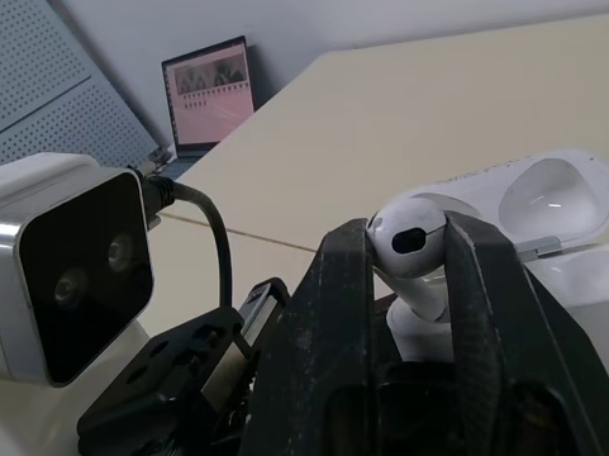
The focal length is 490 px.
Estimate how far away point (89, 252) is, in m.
0.11
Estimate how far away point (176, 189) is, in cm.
15.6
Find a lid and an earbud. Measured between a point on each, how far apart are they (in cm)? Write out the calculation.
Lid: pixel (543, 199), depth ≈ 11.1 cm
Earbud: pixel (405, 232), depth ≈ 9.3 cm
Difference in the image plane ≈ 3.3 cm
Depth difference = 11.1 - 9.3 = 1.8 cm
Straight-line distance = √(difference in the image plane² + depth difference²) = √(3.3² + 1.8²) = 3.8 cm
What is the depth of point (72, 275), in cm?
10.9
